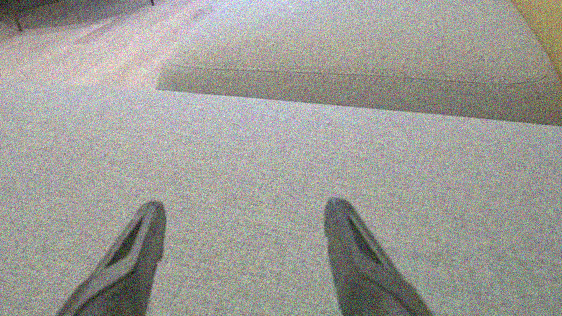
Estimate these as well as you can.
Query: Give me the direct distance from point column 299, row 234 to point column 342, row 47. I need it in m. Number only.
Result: 0.392
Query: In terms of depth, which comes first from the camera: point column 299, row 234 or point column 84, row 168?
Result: point column 299, row 234
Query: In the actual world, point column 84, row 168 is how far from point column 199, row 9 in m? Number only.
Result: 2.019
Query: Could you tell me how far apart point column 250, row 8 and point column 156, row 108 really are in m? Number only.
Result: 0.381
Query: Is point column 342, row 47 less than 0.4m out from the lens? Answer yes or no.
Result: No
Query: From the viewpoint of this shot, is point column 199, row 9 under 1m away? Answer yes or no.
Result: No
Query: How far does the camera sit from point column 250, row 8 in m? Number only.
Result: 0.692
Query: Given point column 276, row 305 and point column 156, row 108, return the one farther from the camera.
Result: point column 156, row 108
